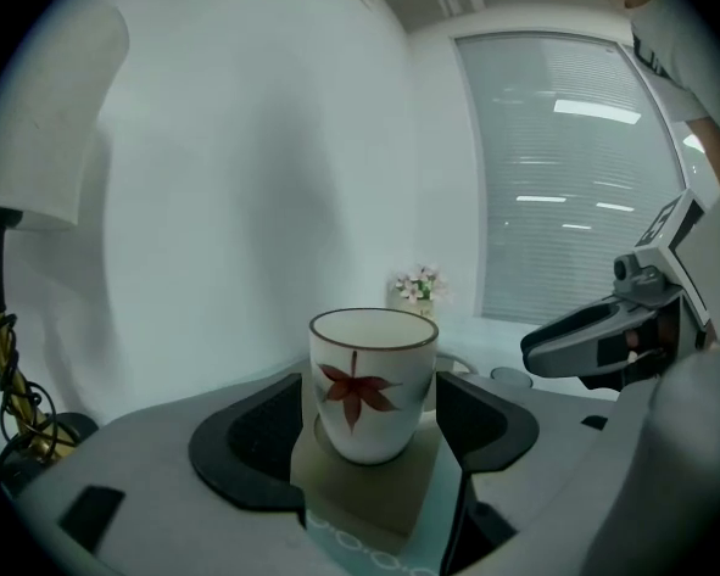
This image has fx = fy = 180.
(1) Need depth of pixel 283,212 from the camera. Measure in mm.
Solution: 283
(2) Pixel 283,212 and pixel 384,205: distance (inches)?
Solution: 13.8
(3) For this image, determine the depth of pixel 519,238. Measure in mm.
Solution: 544
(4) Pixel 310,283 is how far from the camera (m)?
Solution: 0.347
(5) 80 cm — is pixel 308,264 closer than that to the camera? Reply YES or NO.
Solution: YES
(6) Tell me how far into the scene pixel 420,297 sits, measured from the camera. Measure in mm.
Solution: 509
